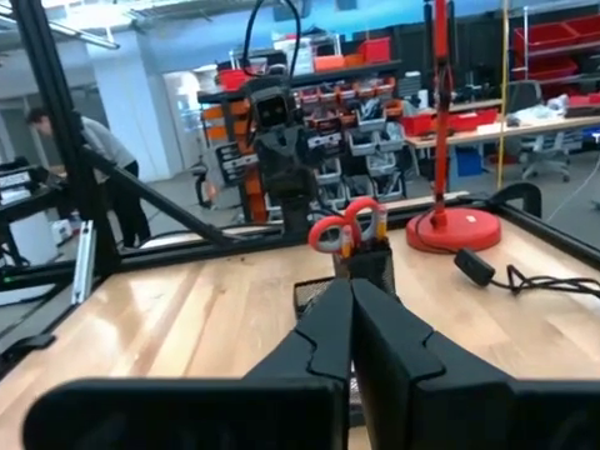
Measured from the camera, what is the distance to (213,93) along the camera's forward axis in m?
2.481

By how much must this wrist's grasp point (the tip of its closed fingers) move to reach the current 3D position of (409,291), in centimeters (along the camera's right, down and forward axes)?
(12.8, 6.7, 40.7)

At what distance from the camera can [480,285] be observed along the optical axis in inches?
19.30

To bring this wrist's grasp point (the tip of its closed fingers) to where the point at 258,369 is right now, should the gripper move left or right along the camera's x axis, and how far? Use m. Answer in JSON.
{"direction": "left", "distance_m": 0.019}

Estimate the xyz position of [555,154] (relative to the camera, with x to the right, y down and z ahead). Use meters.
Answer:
(2.338, -0.645, 3.624)

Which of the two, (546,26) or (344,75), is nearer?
(344,75)

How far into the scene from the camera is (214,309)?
0.557m

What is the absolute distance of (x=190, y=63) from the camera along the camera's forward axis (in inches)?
193.18

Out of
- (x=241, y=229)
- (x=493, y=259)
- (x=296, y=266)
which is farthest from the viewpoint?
(x=241, y=229)

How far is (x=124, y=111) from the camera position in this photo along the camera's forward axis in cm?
496.4

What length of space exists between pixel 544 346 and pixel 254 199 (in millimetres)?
2277

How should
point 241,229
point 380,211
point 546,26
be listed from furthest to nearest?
point 546,26, point 241,229, point 380,211

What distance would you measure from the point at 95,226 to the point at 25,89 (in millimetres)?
4815

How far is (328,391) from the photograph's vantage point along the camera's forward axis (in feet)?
0.118

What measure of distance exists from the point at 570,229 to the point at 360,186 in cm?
143.6

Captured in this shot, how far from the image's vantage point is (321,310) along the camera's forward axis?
0.083m

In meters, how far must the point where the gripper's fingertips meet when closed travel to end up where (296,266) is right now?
0.544

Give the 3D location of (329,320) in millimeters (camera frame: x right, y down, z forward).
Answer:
(6, 18, 78)

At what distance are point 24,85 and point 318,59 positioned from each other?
391.8 centimetres

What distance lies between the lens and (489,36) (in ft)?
13.174

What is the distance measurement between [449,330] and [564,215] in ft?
9.541

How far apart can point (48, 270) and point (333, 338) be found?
845 mm

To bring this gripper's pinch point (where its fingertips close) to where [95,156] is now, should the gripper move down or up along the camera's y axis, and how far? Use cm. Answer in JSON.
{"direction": "up", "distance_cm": 13.5}

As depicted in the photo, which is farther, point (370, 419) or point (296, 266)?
point (296, 266)

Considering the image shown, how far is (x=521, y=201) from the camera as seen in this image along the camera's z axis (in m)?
0.738

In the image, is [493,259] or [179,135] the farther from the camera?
[179,135]

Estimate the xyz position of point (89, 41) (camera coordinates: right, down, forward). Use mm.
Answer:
(-2404, -2090, 4641)
